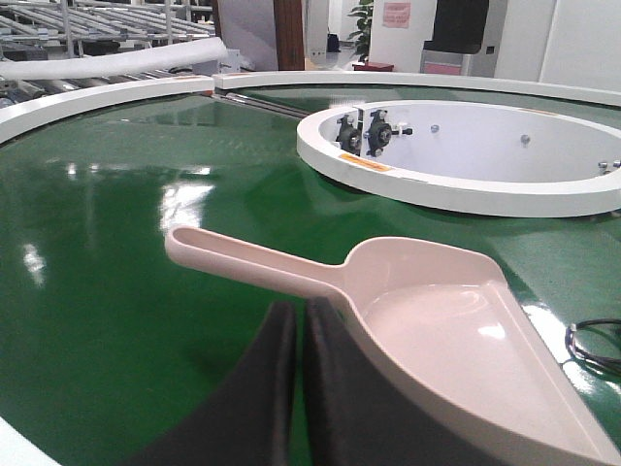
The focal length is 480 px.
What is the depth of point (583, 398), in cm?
32.4
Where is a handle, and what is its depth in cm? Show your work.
Location: (208, 251)
Endpoints: (165, 240), (337, 286)
Size in the image = √((337 − 165)² + (286 − 240)²) = 178 px
Real size ≈ 11.8 cm
Distance = focal length × real size ÷ size in the image = 480 × 11.8 ÷ 178 = 31.8 cm
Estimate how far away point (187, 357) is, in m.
0.348
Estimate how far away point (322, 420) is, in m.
0.083
